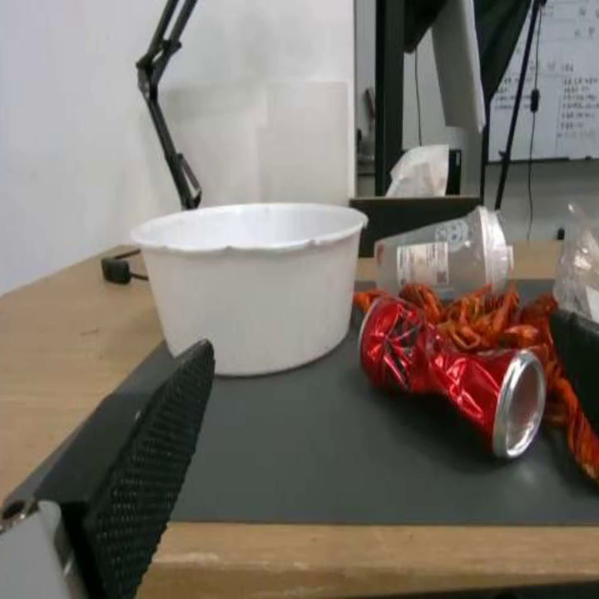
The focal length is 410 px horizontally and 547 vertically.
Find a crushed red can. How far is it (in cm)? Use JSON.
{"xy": [496, 388], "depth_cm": 23.7}
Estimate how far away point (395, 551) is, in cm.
20.1
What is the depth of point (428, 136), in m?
2.536
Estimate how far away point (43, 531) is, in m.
0.060
